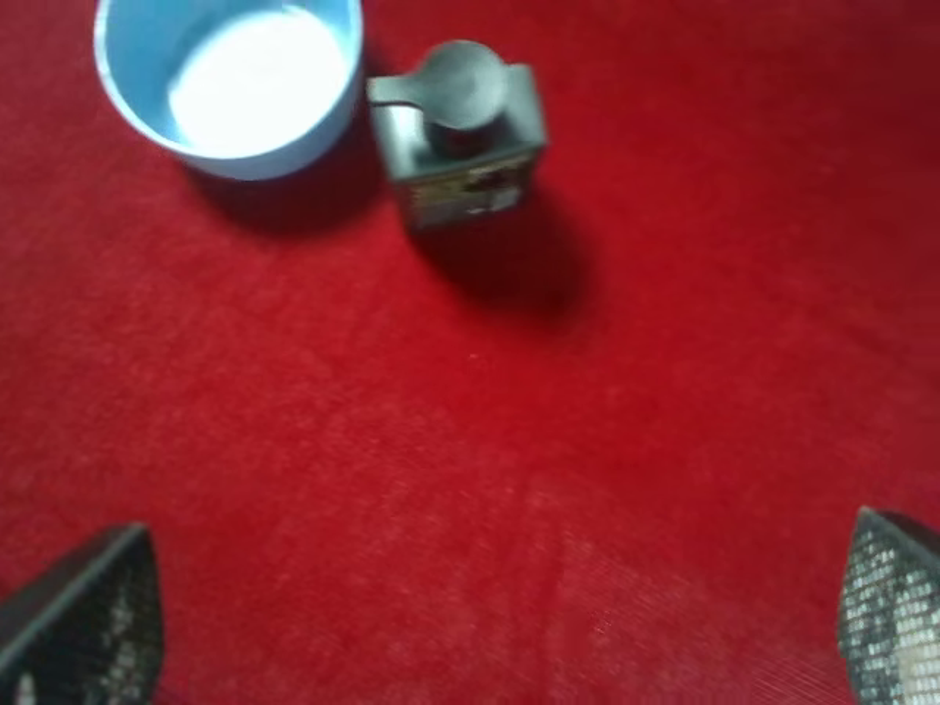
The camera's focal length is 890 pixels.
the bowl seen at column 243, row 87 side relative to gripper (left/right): left
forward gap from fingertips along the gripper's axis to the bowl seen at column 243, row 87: 36.3cm
